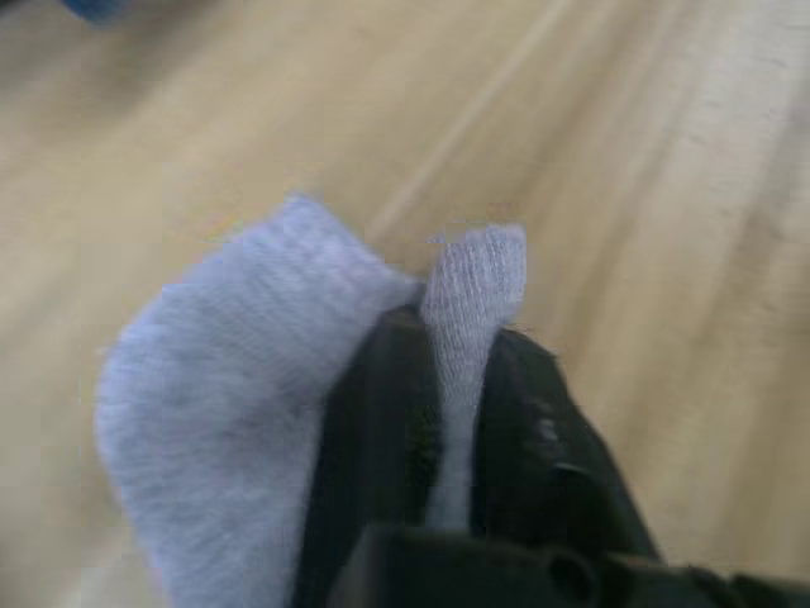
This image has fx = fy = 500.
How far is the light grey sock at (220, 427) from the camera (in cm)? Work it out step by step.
Actual size: about 6.3 cm
Opposite edges: (158, 573), (316, 202)
Apparent size = sqrt((316 - 158)^2 + (573 - 202)^2) = 403 px
Distance from the camera = focal length * actual size / apparent size = 500 * 6.3 / 403 = 7.8 cm
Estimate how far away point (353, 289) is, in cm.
8.7
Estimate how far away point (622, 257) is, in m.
0.124
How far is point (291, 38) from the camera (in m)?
0.146
